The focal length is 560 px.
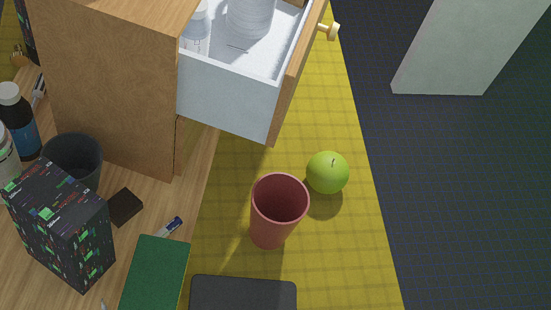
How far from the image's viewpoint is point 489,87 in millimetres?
2409

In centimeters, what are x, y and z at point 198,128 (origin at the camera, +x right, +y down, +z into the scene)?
(-11.6, -4.1, 85.5)

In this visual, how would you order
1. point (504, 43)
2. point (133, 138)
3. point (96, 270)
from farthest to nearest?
point (504, 43)
point (133, 138)
point (96, 270)

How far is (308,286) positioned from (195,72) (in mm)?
349

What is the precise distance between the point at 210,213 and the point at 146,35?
31.8 centimetres

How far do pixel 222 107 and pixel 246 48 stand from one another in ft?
0.504

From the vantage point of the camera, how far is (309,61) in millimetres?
1045

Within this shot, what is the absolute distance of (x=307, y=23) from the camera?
661mm

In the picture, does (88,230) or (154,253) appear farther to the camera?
(154,253)

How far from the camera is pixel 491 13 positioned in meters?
1.963

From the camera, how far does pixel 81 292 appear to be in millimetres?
728

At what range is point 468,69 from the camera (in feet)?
7.248

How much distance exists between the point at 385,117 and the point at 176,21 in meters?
1.688

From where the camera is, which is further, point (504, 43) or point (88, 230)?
point (504, 43)

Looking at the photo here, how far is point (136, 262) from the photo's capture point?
28.85 inches

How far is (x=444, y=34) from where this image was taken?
202.2 cm

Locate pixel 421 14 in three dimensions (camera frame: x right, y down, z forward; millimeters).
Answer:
(675, -649, 2598)
